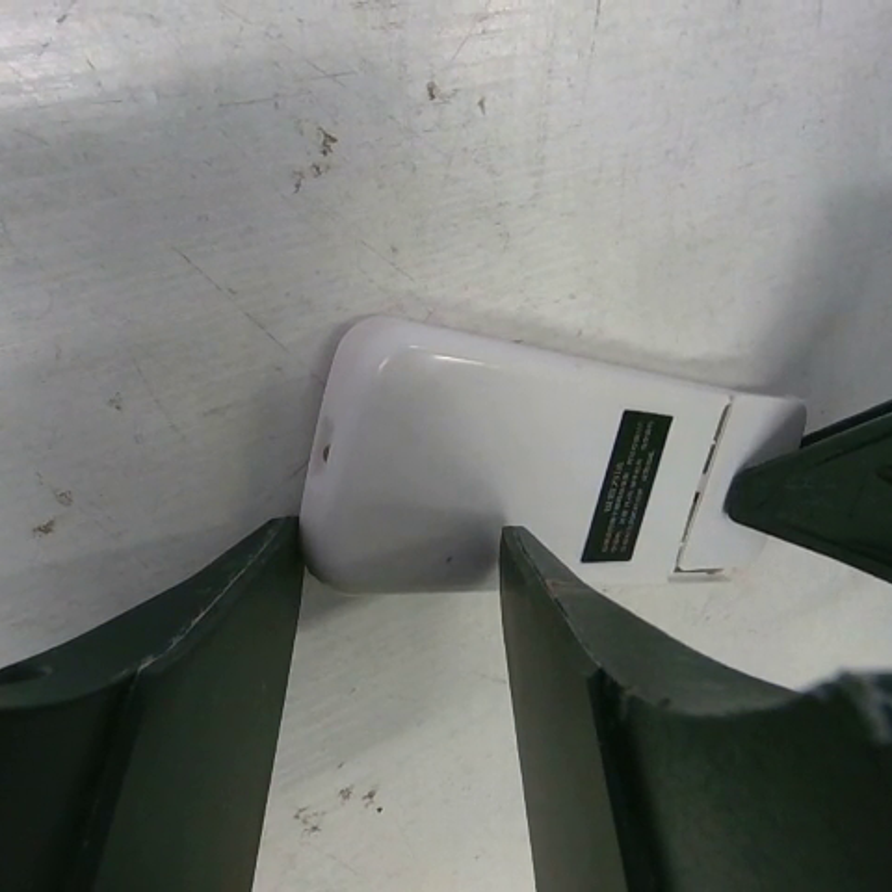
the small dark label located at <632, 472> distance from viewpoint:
6.6 in
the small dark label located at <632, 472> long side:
1.4 in
